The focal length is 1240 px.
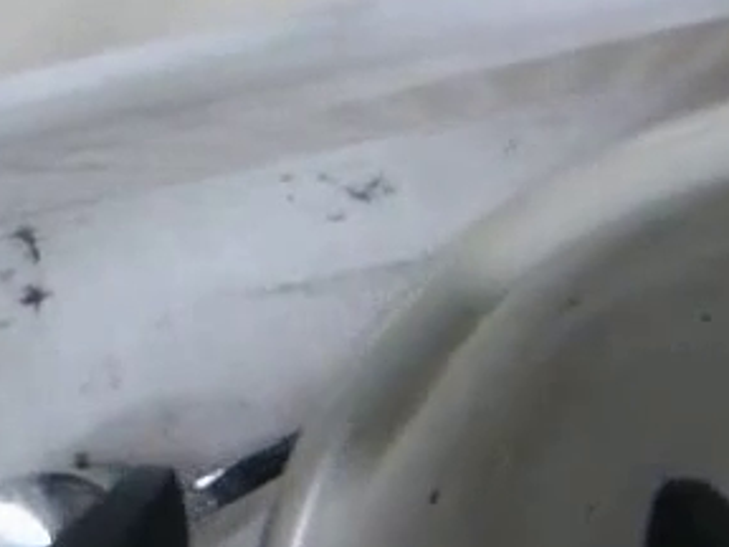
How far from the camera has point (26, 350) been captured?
197 millimetres

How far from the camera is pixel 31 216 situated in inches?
7.71

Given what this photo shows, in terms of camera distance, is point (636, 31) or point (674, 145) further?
point (636, 31)

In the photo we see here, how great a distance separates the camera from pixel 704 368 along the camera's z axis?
0.167 metres

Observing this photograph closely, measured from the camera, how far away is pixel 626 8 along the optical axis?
0.179 m

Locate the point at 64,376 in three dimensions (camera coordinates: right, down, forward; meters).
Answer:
(-0.047, 0.016, 0.197)

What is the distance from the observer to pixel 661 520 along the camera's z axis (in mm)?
111

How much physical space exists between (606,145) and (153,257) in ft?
0.234

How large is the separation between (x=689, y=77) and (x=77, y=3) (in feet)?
0.305

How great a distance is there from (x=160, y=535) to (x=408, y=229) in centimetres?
9.0

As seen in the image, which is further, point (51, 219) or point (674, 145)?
point (51, 219)

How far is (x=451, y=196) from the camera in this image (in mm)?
187

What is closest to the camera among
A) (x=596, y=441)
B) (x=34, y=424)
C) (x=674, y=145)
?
(x=674, y=145)

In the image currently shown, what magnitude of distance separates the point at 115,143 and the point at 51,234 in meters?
0.018

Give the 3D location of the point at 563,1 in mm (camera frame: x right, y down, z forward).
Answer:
(29, -39, 180)

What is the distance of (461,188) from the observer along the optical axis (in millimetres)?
187

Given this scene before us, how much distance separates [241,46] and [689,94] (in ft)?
0.216

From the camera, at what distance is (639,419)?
0.552 feet

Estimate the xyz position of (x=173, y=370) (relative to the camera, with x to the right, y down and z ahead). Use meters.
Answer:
(-0.030, 0.015, 0.196)

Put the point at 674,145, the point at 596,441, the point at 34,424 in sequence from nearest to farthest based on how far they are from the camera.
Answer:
the point at 674,145
the point at 596,441
the point at 34,424

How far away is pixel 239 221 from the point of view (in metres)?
0.192
